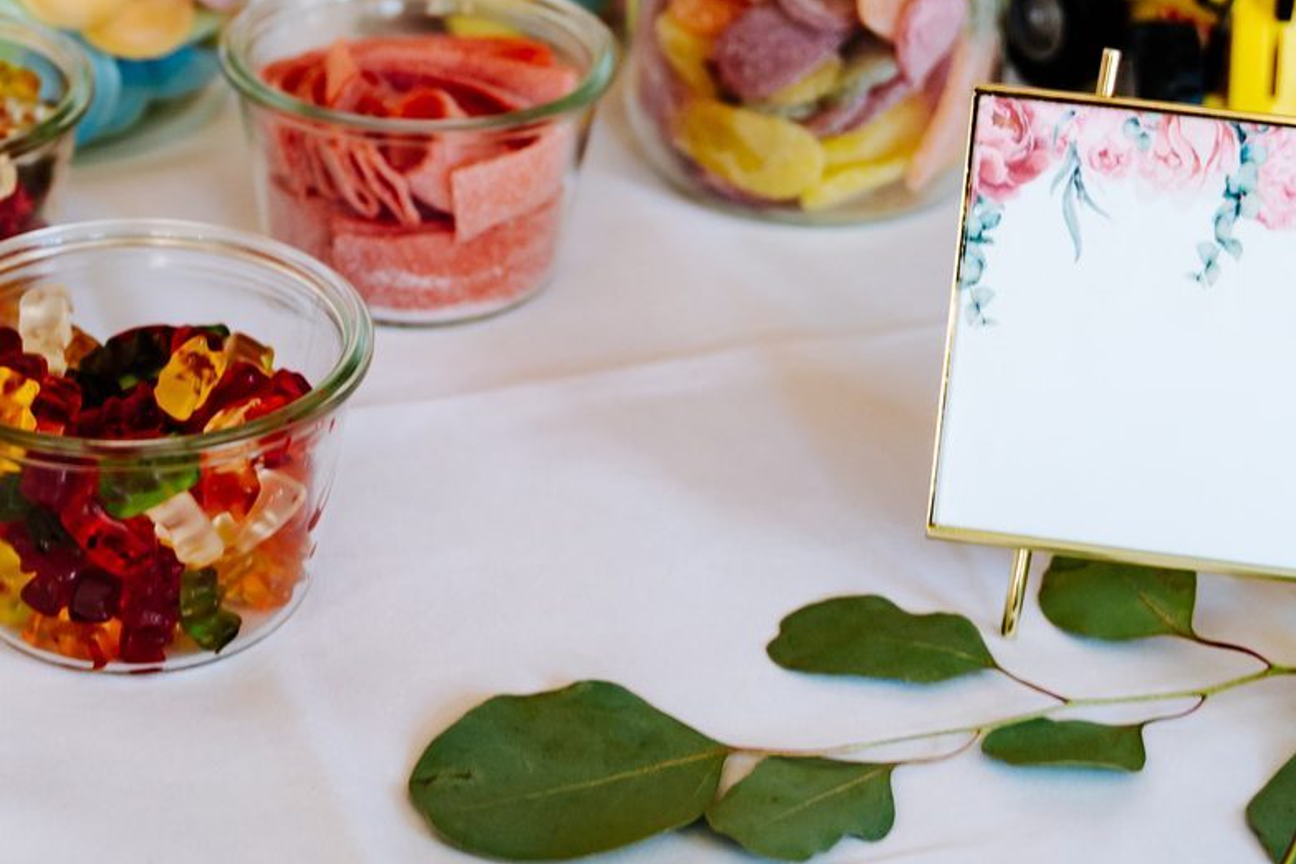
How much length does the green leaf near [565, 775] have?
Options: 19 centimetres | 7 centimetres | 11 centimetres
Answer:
7 centimetres
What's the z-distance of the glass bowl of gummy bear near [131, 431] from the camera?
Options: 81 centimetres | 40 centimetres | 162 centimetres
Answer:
81 centimetres
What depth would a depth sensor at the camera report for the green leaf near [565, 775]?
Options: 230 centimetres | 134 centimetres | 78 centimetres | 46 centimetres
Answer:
78 centimetres
